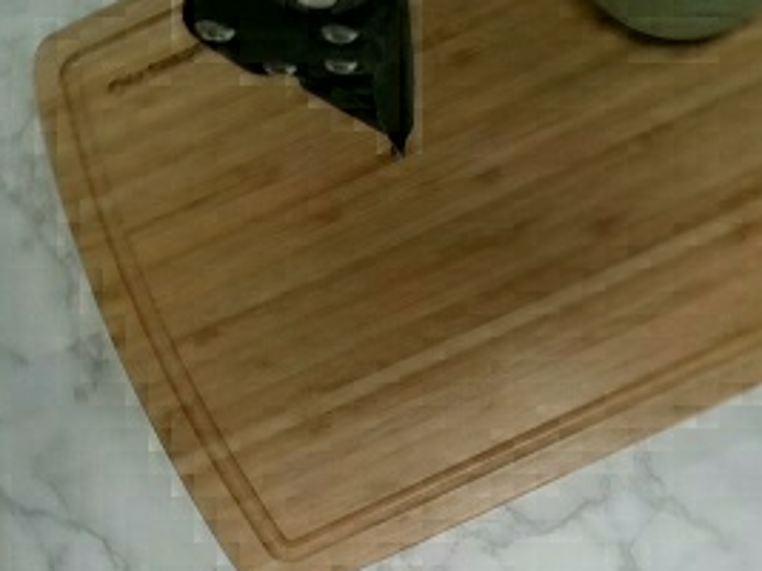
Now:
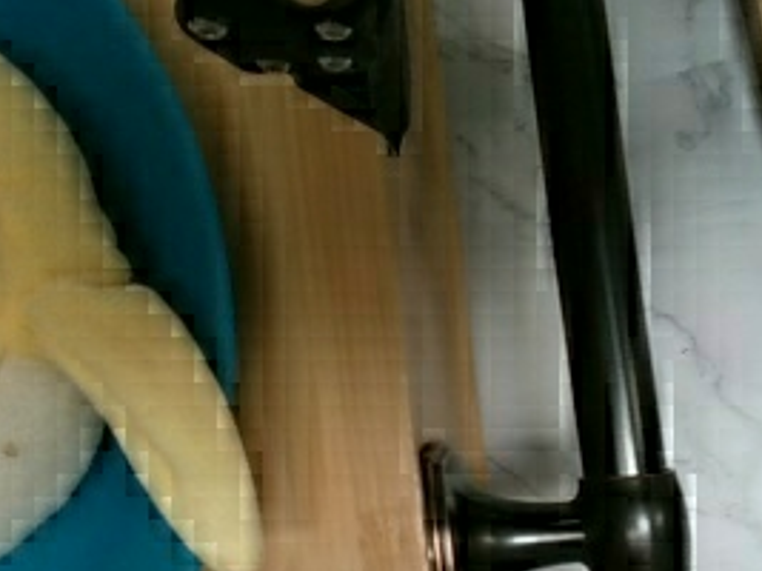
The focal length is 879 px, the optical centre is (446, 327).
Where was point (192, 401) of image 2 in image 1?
out of view
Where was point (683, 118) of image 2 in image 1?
[77, 376]
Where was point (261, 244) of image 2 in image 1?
out of view
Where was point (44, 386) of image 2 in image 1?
out of view
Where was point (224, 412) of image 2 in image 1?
out of view
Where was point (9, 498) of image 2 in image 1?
out of view
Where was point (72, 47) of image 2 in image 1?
out of view
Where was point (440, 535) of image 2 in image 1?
out of view
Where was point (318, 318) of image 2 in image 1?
out of view
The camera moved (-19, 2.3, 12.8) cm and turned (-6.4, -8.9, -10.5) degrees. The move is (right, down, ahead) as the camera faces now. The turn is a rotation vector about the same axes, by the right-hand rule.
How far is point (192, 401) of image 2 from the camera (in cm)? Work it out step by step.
Match in image 1: out of view, so can't triangulate
Depth by eye ≈ 15.8 cm
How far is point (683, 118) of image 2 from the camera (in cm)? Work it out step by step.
Match in image 1: (77, 376)
Lens distortion: small
Corrected for the turn = (77, 376) rotated by (6.4, 8.9, 10.5) degrees = (233, 225)
Shift in x = 233 - 683 = -450 px
Pixels from centre = 233 - 446 = -213 px
Depth = (focal length · move right - pixels from centre · move ahead) / shift = (879 · (-19) - (-213) · 12.8) / (-450) = (-16701 - (-2726.4)) / (-450) = -13974.6 / (-450) = 31.1 cm
